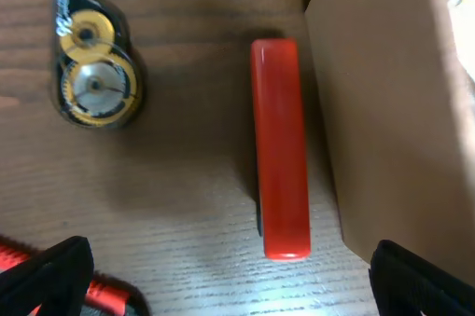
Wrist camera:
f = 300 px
Operator: To get the long red bar at (274, 56) straight ahead of the gripper, up or down in its camera view?
Robot: Up
Operator: The box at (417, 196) — how much sideways and how much up or down to line up? Roughly is fine.
Robot: Right: 59mm, then up: 18mm
Operator: What lateral offset do the fingertips have to make up to be aligned with the long red bar at (274, 56)? Roughly is fine.
Robot: Right: 21mm
Operator: how much further forward from the gripper tips to the long red bar at (274, 56)
Roughly is fine.
Robot: 72mm
Operator: How far does the TCP still need to travel forward to reach the level of the box? Roughly is fine.
Robot: 7mm
